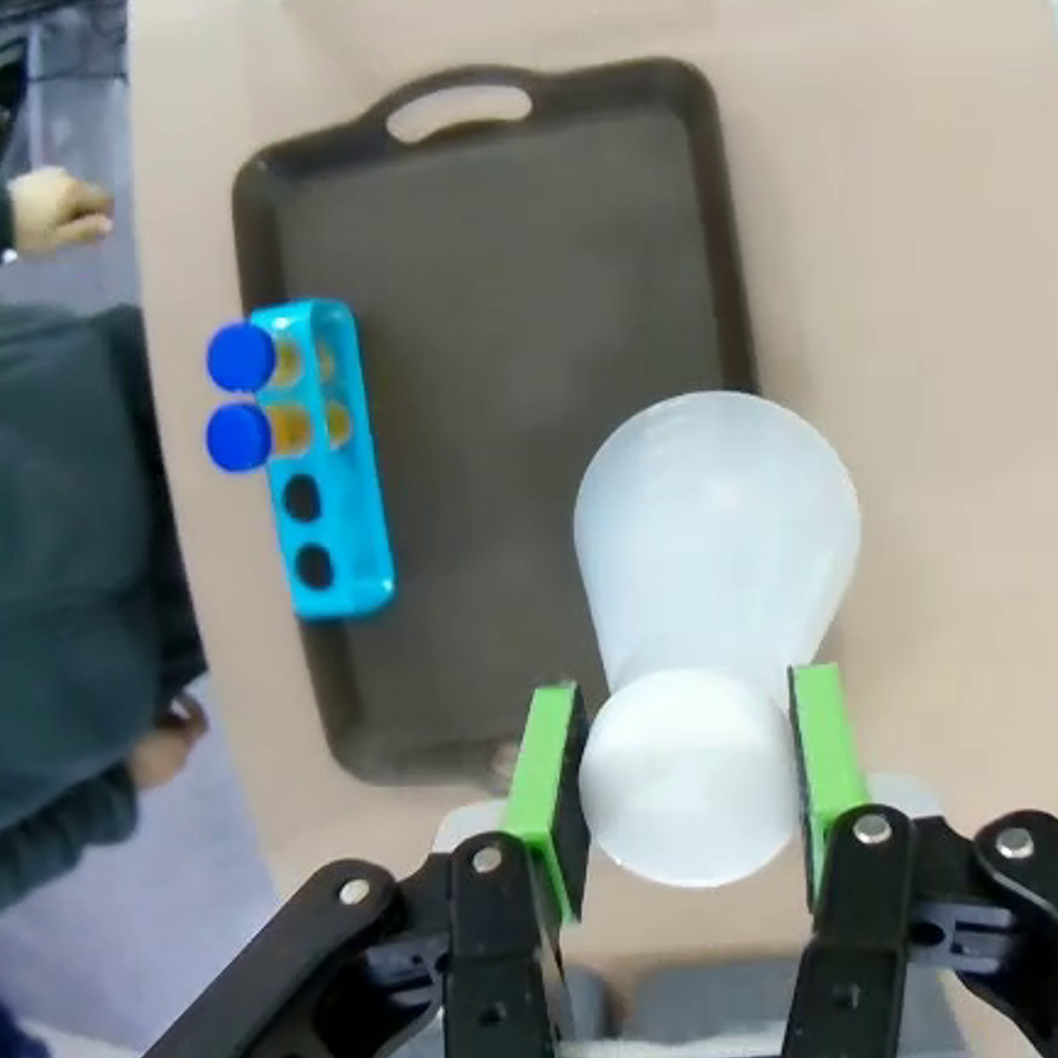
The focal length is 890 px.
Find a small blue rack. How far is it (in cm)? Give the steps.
Pixel: (328, 509)
Endpoints: (296, 304), (346, 615)
Apparent size = √((346 - 296)² + (615 - 304)²) = 315 px
True size ≈ 17.3 cm
Depth = focal length · true size / apparent size = 890 · 17.3 / 315 = 48.9 cm
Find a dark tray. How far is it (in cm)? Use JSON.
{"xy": [536, 267], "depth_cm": 48.8}
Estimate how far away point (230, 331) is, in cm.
39.7
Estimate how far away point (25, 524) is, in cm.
46.7
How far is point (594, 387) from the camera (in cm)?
49.3
